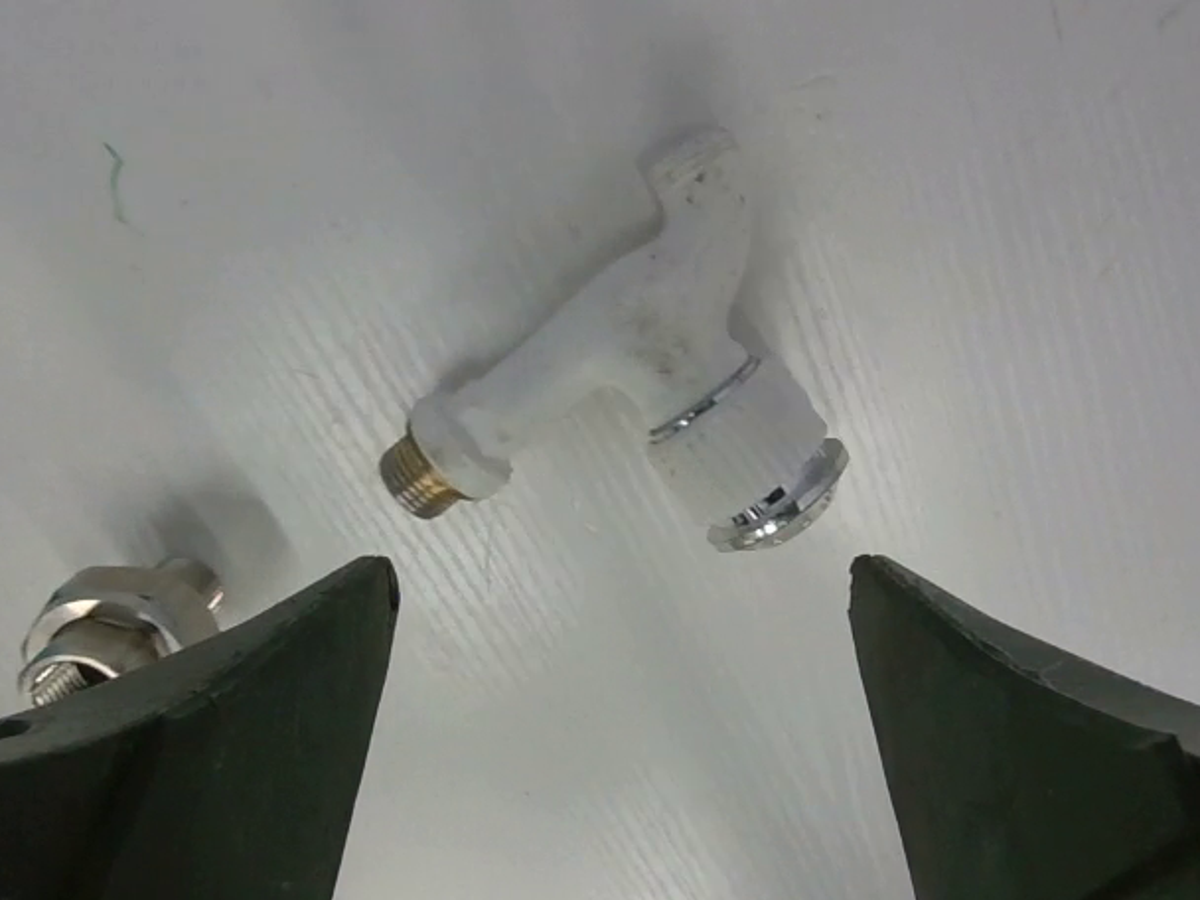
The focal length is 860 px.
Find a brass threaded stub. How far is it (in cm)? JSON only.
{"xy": [413, 478], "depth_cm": 19.5}
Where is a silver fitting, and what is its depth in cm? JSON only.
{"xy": [129, 612], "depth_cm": 19.1}
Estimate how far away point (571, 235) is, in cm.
19.9
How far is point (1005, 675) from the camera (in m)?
0.090
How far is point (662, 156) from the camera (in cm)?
19.3
